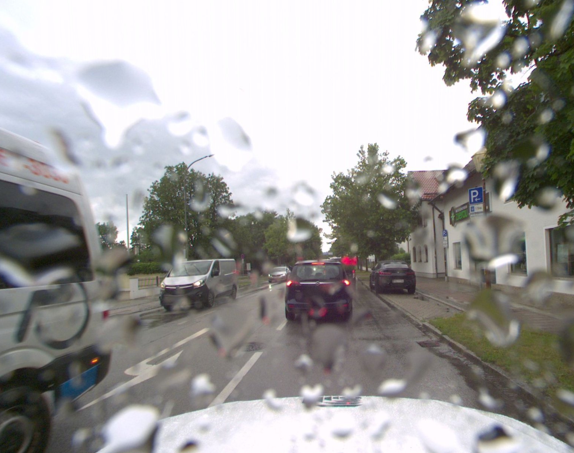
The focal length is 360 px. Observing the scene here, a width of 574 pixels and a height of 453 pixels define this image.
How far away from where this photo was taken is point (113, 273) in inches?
150

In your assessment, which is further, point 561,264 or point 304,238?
point 304,238

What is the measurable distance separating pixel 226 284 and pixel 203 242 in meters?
17.0

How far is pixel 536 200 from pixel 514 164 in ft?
2.69

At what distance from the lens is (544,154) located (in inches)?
171

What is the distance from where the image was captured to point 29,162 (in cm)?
319

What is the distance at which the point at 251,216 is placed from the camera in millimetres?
75916

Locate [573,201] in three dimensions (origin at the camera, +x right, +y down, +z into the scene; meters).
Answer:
(4.08, -0.36, 4.74)

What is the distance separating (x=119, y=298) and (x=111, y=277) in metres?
0.30

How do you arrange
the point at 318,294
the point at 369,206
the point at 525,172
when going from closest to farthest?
the point at 525,172 → the point at 318,294 → the point at 369,206

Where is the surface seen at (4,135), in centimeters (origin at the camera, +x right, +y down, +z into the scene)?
(-206, -65, 301)

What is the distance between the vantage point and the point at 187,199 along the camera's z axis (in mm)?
33374

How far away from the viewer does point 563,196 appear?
14.1 ft

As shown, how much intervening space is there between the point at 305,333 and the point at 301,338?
41.4 inches

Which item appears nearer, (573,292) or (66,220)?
(66,220)

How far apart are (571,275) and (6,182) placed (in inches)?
504

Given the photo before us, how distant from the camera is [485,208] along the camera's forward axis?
8993mm

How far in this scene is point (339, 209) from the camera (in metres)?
30.4

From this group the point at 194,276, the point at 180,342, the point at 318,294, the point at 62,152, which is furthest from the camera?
the point at 194,276

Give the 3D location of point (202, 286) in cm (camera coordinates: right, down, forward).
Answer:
(-321, 237, 1453)

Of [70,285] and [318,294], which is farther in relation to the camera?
[318,294]

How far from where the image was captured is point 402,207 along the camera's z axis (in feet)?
101

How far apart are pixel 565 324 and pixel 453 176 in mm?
5891
